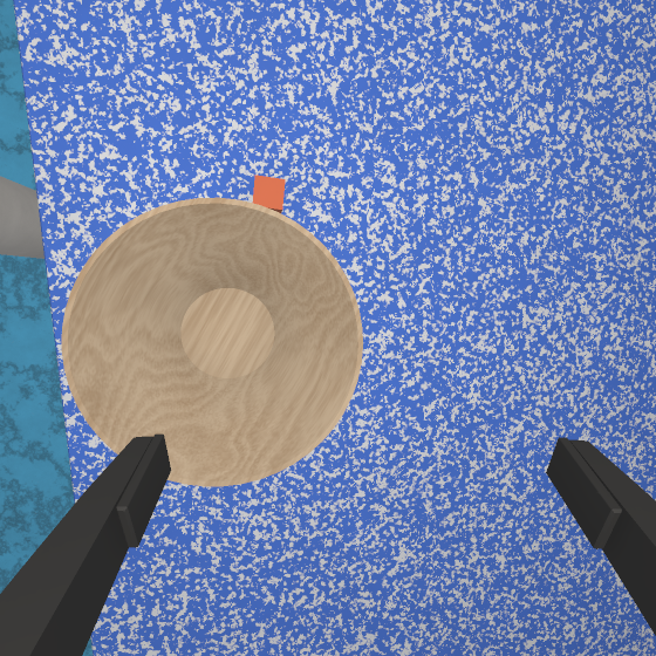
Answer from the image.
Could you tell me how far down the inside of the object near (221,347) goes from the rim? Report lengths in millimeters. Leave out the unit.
97
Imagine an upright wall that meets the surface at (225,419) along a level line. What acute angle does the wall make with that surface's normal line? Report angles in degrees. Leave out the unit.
52
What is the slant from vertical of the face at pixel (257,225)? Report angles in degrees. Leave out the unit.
35
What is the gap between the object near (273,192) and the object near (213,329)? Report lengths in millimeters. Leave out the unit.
51
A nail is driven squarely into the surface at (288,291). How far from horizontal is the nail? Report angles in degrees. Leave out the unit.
38
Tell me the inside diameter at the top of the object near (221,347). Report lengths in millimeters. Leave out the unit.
248
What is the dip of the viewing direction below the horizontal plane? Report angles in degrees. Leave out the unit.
78
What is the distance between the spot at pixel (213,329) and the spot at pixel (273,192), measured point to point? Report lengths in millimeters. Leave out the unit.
161
